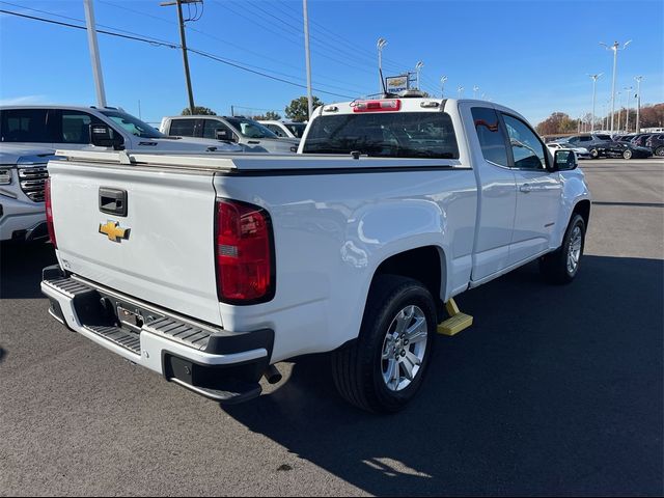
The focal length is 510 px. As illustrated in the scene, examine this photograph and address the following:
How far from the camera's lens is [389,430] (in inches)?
120

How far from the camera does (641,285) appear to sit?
5.92 metres

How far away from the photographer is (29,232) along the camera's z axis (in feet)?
19.3

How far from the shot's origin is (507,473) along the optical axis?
265 cm

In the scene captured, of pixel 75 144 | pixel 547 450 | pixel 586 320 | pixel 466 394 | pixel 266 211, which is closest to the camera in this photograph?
pixel 266 211

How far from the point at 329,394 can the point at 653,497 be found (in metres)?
1.89

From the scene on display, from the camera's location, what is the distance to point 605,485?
8.41 ft

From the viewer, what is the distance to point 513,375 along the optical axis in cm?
374

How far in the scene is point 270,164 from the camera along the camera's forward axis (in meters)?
2.34

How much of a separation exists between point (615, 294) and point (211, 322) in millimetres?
4915

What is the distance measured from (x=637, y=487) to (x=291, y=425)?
73.3 inches

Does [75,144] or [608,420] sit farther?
[75,144]

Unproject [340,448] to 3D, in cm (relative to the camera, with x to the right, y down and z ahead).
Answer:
(5, 113, 288)

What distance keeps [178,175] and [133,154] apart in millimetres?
612

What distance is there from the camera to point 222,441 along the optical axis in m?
2.94

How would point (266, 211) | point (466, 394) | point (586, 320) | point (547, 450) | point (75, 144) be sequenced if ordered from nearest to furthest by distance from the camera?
1. point (266, 211)
2. point (547, 450)
3. point (466, 394)
4. point (586, 320)
5. point (75, 144)

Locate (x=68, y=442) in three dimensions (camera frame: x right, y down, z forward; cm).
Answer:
(-149, 110, 289)

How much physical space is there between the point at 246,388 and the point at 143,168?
125 centimetres

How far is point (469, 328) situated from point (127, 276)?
10.1 ft

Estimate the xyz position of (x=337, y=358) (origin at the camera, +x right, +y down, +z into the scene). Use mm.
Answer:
(33, 637, 2975)

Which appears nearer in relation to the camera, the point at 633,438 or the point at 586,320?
the point at 633,438

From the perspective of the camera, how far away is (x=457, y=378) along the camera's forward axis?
371 cm

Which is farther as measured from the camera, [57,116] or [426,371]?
[57,116]
